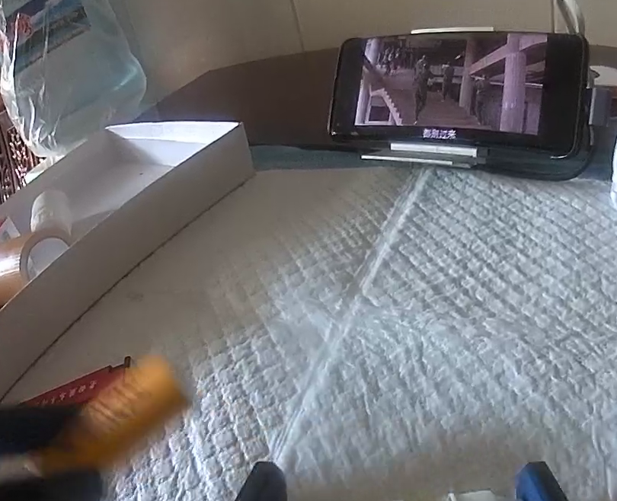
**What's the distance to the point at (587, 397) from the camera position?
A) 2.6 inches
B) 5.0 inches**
B

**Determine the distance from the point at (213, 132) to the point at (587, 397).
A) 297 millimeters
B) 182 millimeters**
A

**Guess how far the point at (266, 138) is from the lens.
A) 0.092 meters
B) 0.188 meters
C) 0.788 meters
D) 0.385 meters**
D

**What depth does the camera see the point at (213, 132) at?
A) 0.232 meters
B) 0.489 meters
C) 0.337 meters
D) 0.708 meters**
C

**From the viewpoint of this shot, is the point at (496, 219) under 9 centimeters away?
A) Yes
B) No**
B

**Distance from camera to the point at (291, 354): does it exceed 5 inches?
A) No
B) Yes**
B

